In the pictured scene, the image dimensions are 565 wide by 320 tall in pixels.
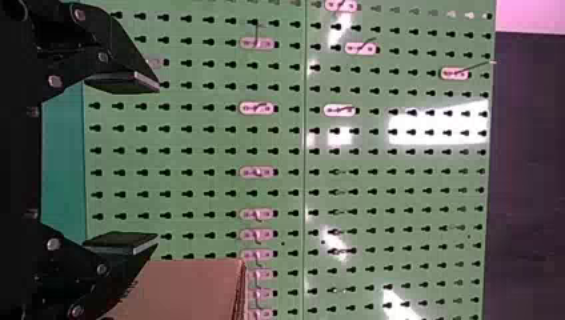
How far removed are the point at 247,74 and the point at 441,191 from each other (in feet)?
2.03

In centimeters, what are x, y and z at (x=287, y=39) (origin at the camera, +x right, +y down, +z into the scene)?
(1.4, -30.8, 72.1)

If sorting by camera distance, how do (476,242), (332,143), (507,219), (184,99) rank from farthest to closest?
1. (507,219)
2. (476,242)
3. (332,143)
4. (184,99)

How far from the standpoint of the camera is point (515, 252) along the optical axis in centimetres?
169.7

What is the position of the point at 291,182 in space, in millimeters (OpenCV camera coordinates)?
(25, 52, 750)

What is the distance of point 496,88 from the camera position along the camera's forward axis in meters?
1.58

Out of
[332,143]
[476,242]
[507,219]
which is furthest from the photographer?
[507,219]

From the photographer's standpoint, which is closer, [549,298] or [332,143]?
[332,143]

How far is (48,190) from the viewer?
685 millimetres

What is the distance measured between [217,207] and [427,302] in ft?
2.14

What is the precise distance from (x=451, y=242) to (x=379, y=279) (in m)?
0.23

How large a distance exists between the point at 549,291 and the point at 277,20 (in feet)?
7.38

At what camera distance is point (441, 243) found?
0.81 meters

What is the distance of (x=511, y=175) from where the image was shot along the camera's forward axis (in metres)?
1.65

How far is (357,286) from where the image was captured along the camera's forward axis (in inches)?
31.20

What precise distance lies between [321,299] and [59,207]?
707 millimetres

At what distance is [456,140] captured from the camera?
79.2cm

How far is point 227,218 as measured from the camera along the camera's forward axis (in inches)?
29.12

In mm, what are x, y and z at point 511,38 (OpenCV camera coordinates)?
(1252, -676, 1556)

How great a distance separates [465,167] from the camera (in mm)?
801

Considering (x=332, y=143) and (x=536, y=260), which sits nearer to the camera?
(x=332, y=143)

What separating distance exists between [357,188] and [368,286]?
27.7cm

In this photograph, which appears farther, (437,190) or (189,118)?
(437,190)
